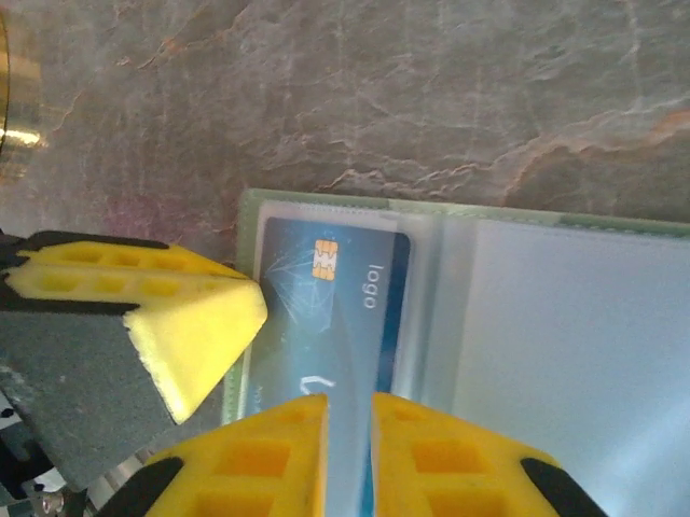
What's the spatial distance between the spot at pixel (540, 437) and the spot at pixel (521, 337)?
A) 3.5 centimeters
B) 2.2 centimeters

B

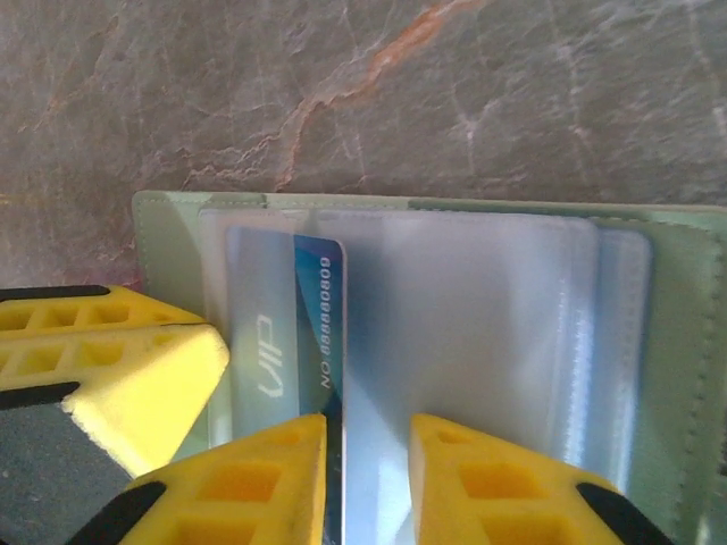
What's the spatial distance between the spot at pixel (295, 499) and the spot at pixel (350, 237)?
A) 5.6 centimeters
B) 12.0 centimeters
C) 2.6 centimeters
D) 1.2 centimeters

A

